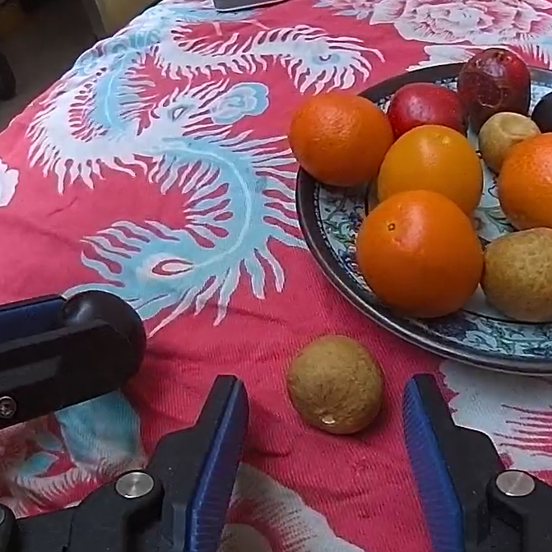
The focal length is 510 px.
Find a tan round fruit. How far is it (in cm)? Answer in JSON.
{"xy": [528, 282], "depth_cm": 11.9}
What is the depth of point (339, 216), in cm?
16.5
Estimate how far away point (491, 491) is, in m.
0.075
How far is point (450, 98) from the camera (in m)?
0.162
